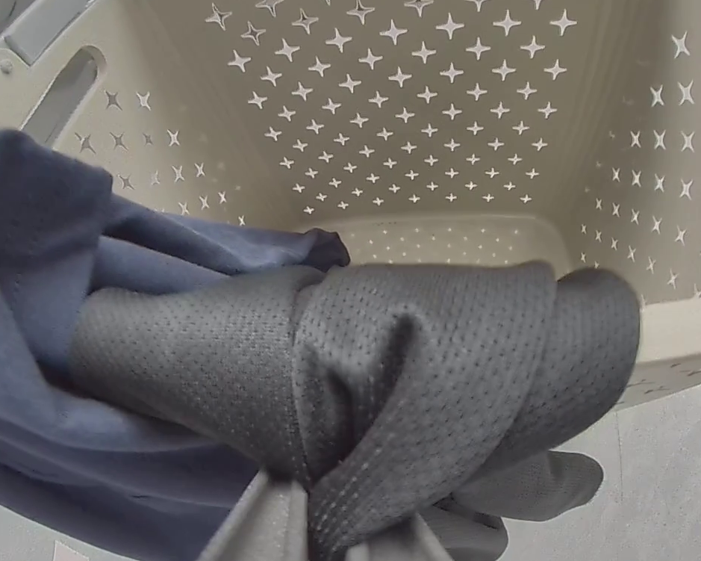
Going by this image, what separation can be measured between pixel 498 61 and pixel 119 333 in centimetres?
30.1

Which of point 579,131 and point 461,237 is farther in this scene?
point 461,237

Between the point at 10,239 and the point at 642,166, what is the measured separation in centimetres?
34.5

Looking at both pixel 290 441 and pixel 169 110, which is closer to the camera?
pixel 290 441

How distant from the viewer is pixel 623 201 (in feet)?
0.890

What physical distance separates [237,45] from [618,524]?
52.1 cm

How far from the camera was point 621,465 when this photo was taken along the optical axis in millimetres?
307

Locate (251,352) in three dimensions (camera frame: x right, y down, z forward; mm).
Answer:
(-20, 15, 76)

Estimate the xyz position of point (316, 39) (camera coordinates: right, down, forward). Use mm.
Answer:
(-22, -178, 253)

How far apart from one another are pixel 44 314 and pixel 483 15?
29.5cm

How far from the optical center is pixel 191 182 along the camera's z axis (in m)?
0.294

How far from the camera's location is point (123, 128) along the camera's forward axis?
22.0cm

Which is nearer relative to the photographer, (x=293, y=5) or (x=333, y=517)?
(x=333, y=517)

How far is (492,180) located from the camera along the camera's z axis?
1.250 ft

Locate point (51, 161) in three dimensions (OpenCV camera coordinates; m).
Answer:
(-0.068, -0.026, 0.070)

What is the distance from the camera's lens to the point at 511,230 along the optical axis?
16.62 inches

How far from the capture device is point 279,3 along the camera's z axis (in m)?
0.227

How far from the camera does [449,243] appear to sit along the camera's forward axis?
17.11 inches

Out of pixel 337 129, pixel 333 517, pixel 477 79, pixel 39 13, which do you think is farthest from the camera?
pixel 337 129

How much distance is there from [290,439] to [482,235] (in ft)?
1.298

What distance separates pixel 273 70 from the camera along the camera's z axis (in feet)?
0.909

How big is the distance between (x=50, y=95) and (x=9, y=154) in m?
0.169

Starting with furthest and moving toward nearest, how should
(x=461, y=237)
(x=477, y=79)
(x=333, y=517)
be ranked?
(x=461, y=237) > (x=477, y=79) > (x=333, y=517)
